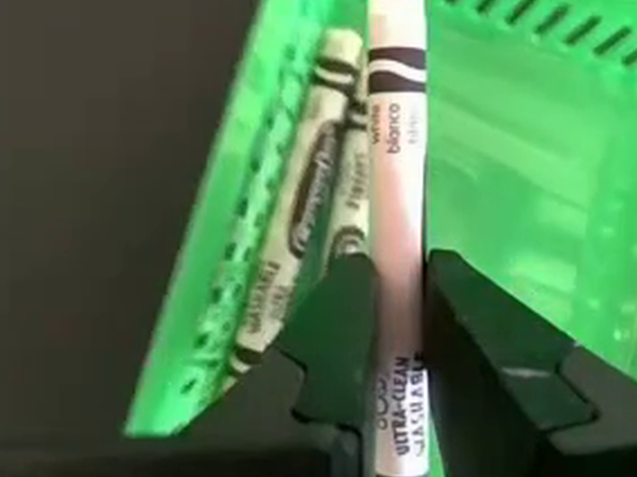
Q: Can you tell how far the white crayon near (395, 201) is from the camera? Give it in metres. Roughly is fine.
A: Roughly 0.10 m.
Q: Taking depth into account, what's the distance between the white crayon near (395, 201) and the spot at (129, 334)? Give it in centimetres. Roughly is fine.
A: Roughly 7 cm.
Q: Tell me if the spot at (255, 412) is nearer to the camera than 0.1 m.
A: Yes.
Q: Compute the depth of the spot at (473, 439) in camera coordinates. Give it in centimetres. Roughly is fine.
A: Roughly 8 cm.
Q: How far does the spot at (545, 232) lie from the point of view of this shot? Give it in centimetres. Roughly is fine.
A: Roughly 16 cm.
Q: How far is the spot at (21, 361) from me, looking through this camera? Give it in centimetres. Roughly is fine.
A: Roughly 15 cm.
